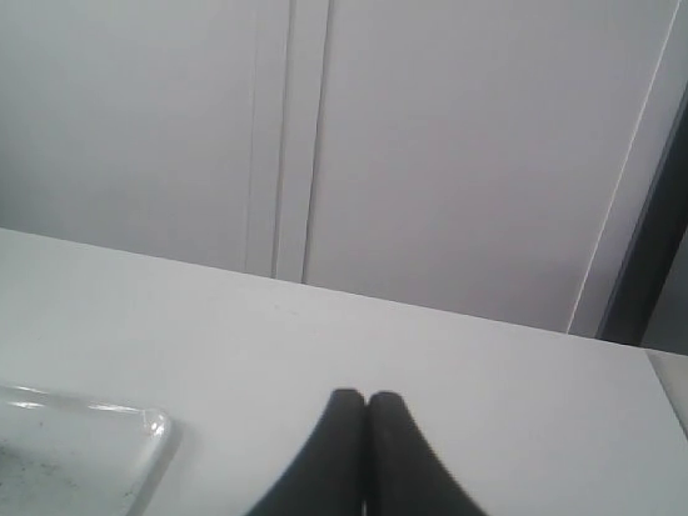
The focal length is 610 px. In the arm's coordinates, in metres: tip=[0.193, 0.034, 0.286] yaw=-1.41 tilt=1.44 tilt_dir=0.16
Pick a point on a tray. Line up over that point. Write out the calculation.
Tray: at (63, 469)
Spot straight below the gripper: below the picture
Error right in the picture: about -0.210 m
Error up in the picture: about 0.264 m
Picture right, in the arm's axes = (cos(yaw), sin(yaw)) = (cos(-1.41), sin(-1.41)) = (0.160, -0.987)
Picture up, in the arm's axes = (-sin(yaw), cos(yaw)) = (0.987, 0.160)
Move = error right * picture right + error up * picture up = -0.210 * (0.160, -0.987) + 0.264 * (0.987, 0.160) = (0.227, 0.250) m
Target = tip + move = (0.193, 0.034) + (0.227, 0.250) = (0.420, 0.284) m
Distance to move = sqrt(0.227^2 + 0.250^2) = 0.338 m
Already lined up (within 0.02 m)? 0.338 >= 0.02, so no
